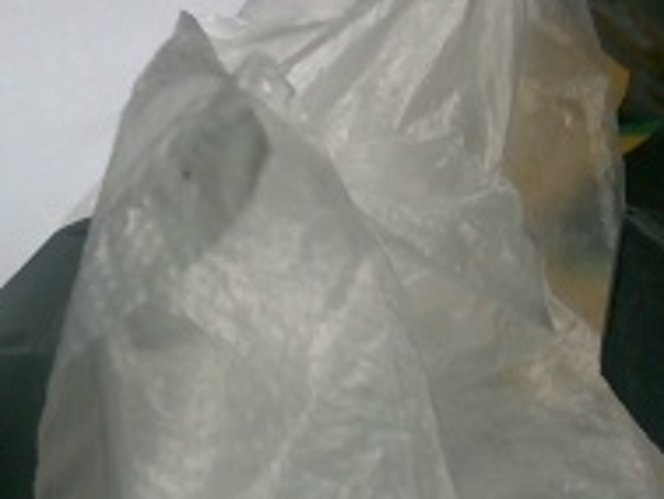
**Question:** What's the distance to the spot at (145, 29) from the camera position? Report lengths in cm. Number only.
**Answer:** 29.1

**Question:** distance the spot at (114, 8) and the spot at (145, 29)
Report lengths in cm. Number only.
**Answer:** 1.9

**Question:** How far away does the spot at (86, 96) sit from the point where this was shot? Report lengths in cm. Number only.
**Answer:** 25.6

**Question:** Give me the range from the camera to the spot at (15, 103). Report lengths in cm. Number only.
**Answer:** 24.9

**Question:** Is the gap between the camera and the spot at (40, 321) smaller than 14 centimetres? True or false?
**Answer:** true

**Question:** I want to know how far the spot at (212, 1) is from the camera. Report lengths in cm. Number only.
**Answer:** 31.3

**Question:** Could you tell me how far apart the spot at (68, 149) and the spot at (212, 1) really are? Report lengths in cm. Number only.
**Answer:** 10.8

